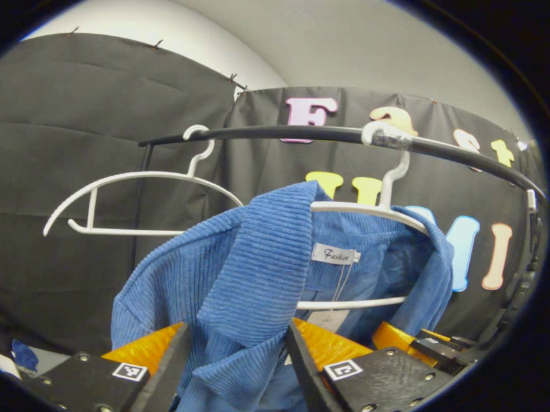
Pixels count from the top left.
Could you estimate how far the spot at x=254, y=352 is from the camera? No need to be exact.
=> 10 cm
From where this photo was taken, how far away is the spot at x=279, y=96? No need to be exact.
=> 109 cm
Under 70 cm from the camera, the spot at x=190, y=140?
=> yes
Pick the farther one: the spot at x=217, y=135 or the spot at x=335, y=157.
=> the spot at x=335, y=157
